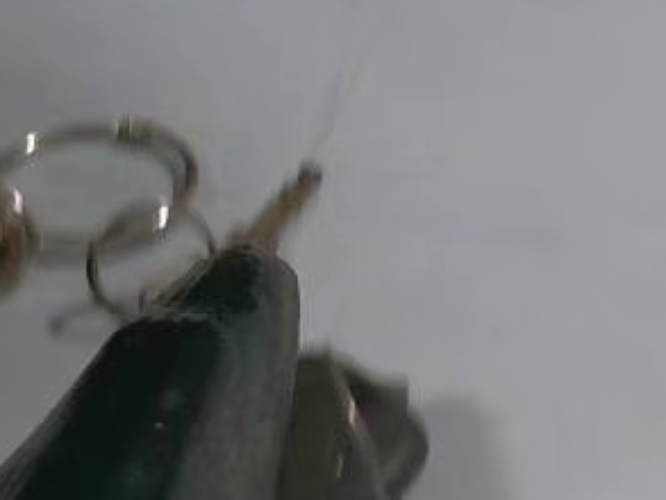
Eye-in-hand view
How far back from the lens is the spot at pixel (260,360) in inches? About 3.4 inches
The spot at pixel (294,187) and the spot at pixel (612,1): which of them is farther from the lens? The spot at pixel (612,1)
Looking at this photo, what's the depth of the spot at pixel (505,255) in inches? About 7.3 inches
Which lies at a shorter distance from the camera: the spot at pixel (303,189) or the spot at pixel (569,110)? The spot at pixel (303,189)
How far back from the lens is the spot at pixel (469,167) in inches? About 8.2 inches
